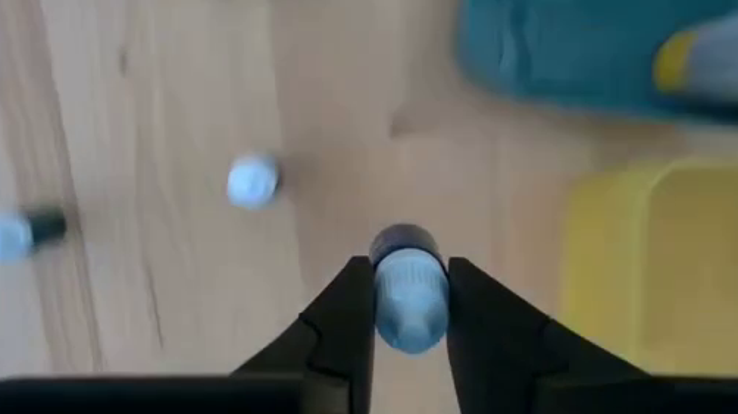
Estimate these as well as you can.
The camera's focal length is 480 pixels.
**To grasp the white cap at (253,173), what opening width is needed? Give it in cm. Number only.**
1.9

**Say the depth of the teal tray at (577,2). Give it in cm. Number only.**
21.1

**What's the camera depth reading for the white cap at (253,173)? Give it in cm. Number only.**
17.3

